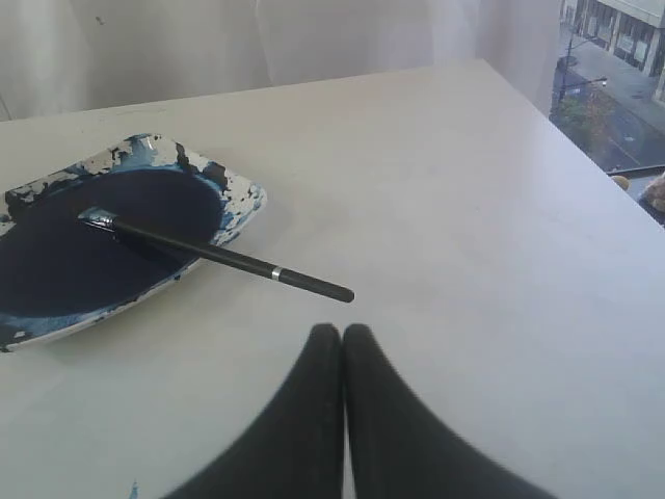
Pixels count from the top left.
**Question:** I need to know whether the dish at (241, 195) is less than 6 in from the hand's fingertips. Answer yes or no.
**Answer:** No

**Question:** Can you confirm the jaws are lined up with the brush at (235, 257) to within 2 in? Answer yes or no.
**Answer:** No

